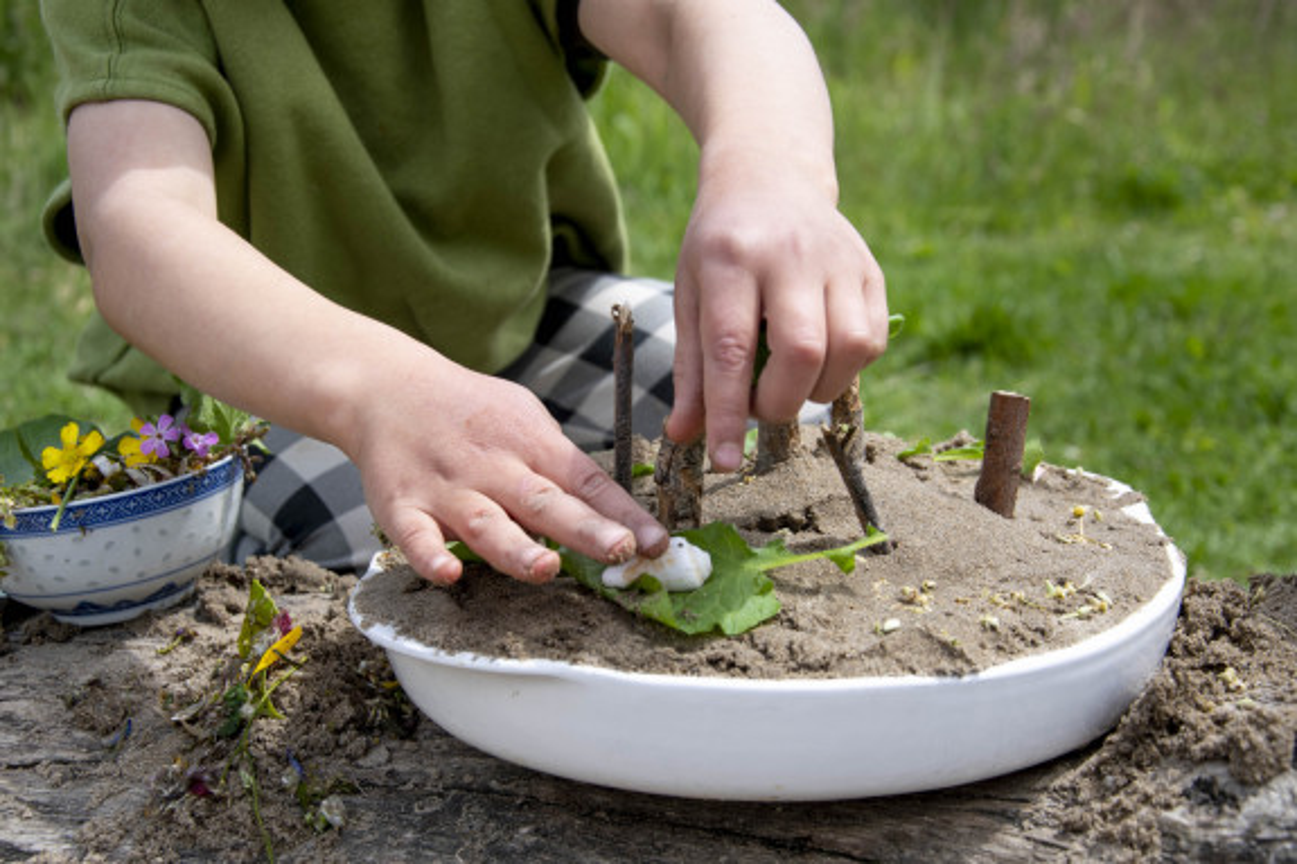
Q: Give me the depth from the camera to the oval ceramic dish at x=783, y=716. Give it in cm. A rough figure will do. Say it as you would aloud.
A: seventy-one centimetres
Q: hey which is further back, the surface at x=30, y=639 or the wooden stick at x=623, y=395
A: the surface at x=30, y=639
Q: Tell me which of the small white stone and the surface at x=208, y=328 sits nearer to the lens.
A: the small white stone
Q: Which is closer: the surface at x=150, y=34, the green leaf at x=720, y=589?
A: the green leaf at x=720, y=589
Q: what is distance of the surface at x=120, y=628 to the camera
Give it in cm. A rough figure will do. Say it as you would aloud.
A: one hundred centimetres
